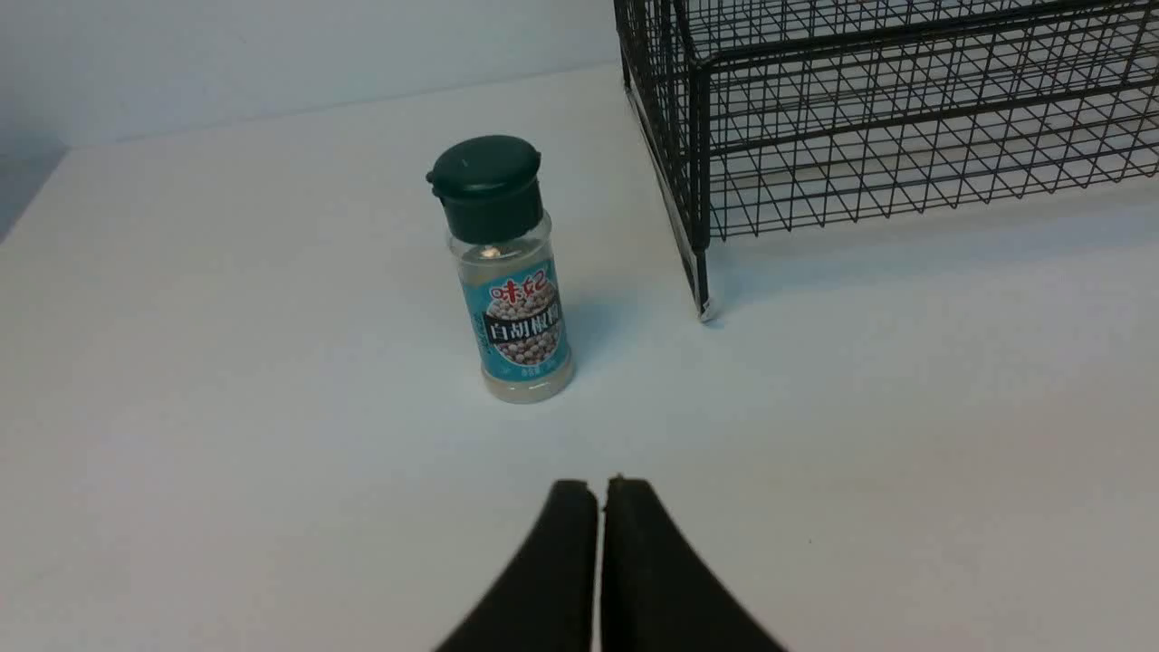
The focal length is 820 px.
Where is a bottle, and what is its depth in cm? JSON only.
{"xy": [484, 175], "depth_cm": 27.5}
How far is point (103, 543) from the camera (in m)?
0.297
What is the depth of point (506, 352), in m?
0.312
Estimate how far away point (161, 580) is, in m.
0.282
